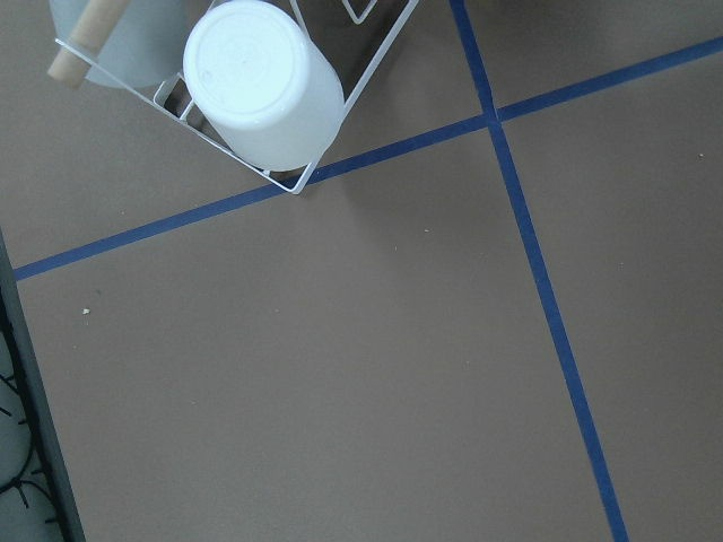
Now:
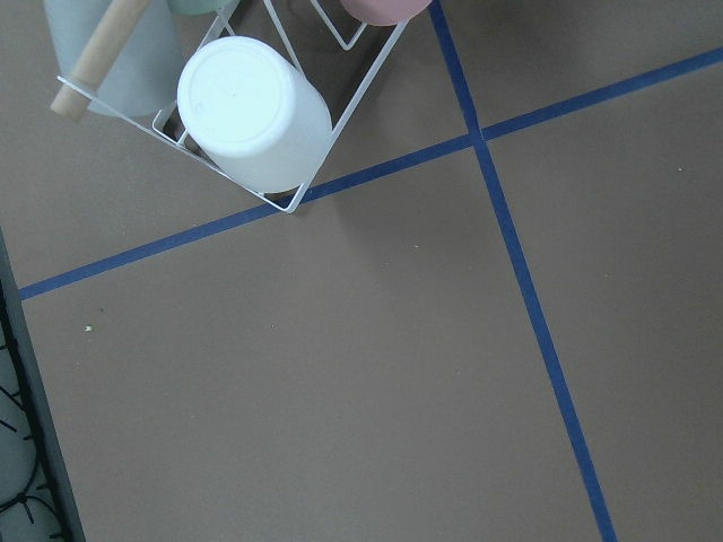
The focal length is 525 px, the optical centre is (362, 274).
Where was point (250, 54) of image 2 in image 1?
[261, 18]
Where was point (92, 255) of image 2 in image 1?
[89, 235]
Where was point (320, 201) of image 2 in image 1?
[327, 182]
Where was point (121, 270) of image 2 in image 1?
[120, 251]
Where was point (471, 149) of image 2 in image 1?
[486, 130]
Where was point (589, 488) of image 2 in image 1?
[599, 481]
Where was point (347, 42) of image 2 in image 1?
[358, 15]
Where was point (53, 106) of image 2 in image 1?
[51, 71]
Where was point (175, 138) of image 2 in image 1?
[177, 114]
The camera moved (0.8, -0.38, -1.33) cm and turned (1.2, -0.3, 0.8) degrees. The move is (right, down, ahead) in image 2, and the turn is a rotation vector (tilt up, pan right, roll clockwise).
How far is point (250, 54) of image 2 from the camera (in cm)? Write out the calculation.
Match in image 1: (261, 18)
Lens distortion: small
Corrected for the turn = (261, 18) rotated by (-1.2, 0.3, -0.8) degrees = (261, 33)
Shift in y = 33 - 54 = -21 px
Pixels from centre = 33 - 274 = -241 px
Depth = (focal length * move down - pixels from centre * move ahead) / shift = (525 * (-0.38) - (-241) * (-1.33)) / (-21) = (-199.5 - 320.53) / (-21) = -520.03 / (-21) = 24.8 cm
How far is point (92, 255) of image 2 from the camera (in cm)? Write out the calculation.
Match in image 1: (89, 235)
Lens distortion: small
Corrected for the turn = (89, 235) rotated by (-1.2, 0.3, -0.8) degrees = (92, 250)
Shift in y = 250 - 255 = -5 px, too small to triangulate
Estimated depth ≈ 43.3 cm
